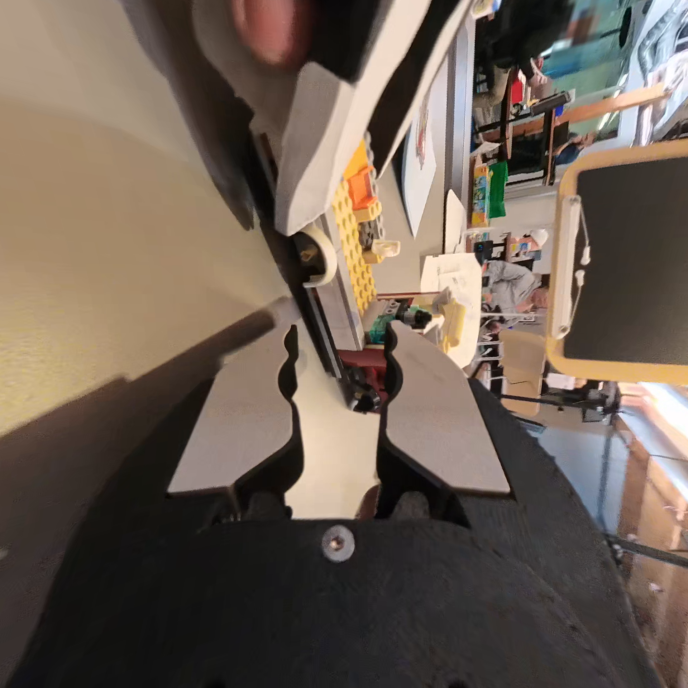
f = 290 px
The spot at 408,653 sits 1.5 inches from the camera.
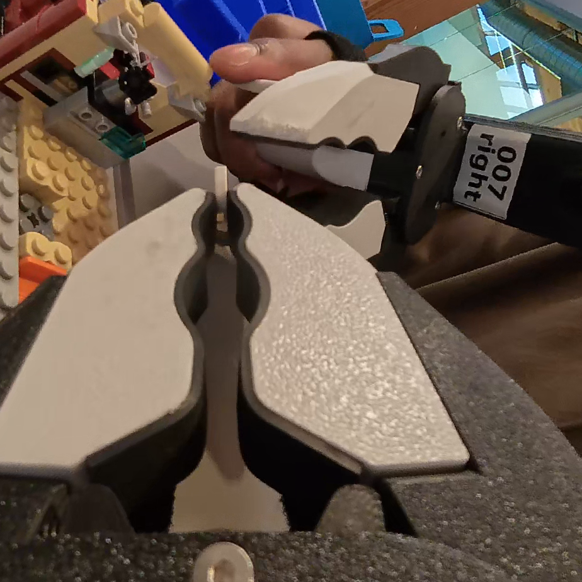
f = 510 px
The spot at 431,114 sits 8.1 inches from the camera.
